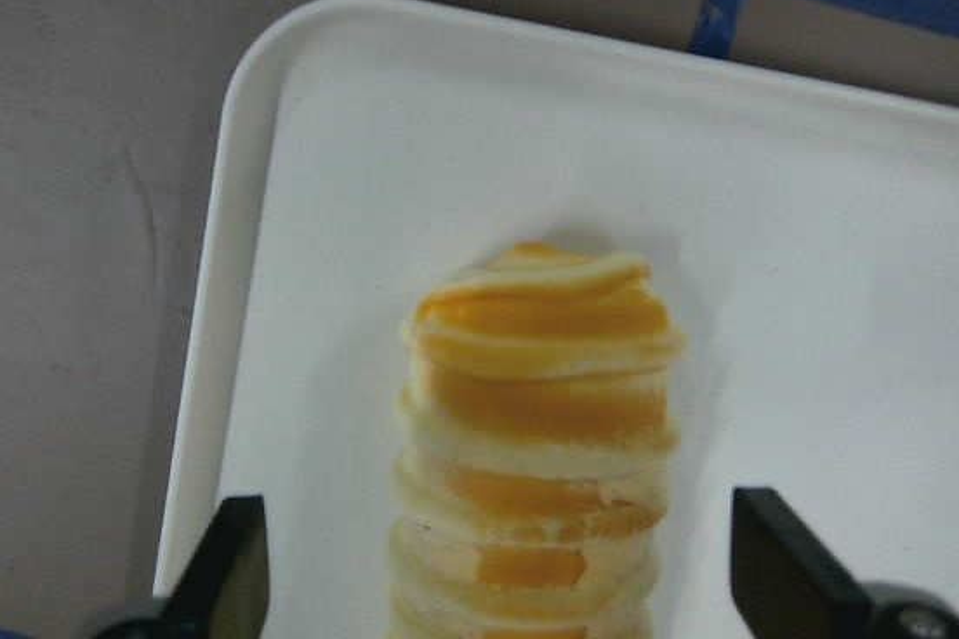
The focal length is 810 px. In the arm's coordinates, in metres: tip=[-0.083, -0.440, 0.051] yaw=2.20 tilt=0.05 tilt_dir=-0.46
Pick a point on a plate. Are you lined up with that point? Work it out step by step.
Plate: at (806, 214)
Spot straight below the gripper: (492, 490)
Error right in the picture ≈ 0.079 m
Error up in the picture ≈ 0.053 m
Picture right, in the arm's axes = (cos(yaw), sin(yaw)) = (cos(2.20), sin(2.20)) = (-0.589, 0.808)
Picture up, in the arm's axes = (-sin(yaw), cos(yaw)) = (-0.808, -0.589)
Move = error right × picture right + error up × picture up = 0.079 × (-0.589, 0.808) + 0.053 × (-0.808, -0.589) = (-0.089, 0.033) m
New position = tip + move = (-0.083, -0.440) + (-0.089, 0.033) = (-0.172, -0.407) m
Distance to move = √((-0.089)² + 0.033²) = 0.095 m
Lined up (within 0.02 m)? 0.095 ≥ 0.02, so no
